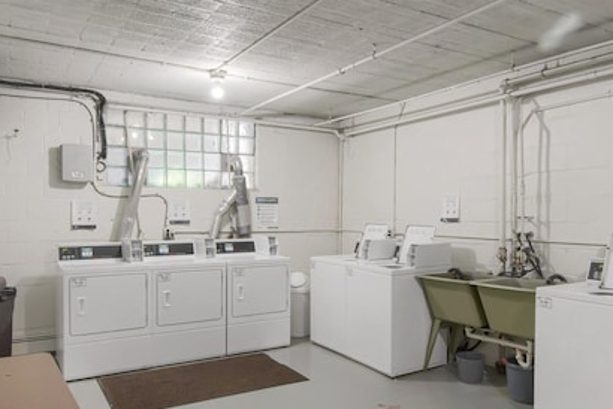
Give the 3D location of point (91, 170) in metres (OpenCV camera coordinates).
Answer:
(-2.09, -0.32, 4.92)

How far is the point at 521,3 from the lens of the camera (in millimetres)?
3035

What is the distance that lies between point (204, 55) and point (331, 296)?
253cm

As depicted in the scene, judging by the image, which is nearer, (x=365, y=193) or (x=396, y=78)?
(x=396, y=78)

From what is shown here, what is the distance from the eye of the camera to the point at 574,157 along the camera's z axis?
3.86 m

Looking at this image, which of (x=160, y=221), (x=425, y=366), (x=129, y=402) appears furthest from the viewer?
(x=160, y=221)

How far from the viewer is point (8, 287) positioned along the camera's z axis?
4.46 meters

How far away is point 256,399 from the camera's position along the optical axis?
3710 mm

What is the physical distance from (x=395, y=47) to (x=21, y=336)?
4.22 metres

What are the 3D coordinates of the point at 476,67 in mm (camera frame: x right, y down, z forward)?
(1463, -1172, 4339)

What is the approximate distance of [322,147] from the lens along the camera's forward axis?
649 cm

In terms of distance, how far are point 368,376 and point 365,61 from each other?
265 cm

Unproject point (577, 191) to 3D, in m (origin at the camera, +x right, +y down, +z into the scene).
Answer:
(2.10, -0.09, 3.83)

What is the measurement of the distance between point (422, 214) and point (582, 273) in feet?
5.73

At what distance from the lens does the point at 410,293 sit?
4.26 metres

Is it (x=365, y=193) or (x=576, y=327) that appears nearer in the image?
(x=576, y=327)

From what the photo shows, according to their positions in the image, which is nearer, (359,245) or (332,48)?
(332,48)

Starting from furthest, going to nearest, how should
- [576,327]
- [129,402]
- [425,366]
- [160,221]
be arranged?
[160,221]
[425,366]
[129,402]
[576,327]

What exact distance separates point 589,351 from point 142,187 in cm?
420

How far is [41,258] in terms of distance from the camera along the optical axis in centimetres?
479

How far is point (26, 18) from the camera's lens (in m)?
3.33

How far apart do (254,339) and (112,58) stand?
289 cm

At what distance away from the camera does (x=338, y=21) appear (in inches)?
132
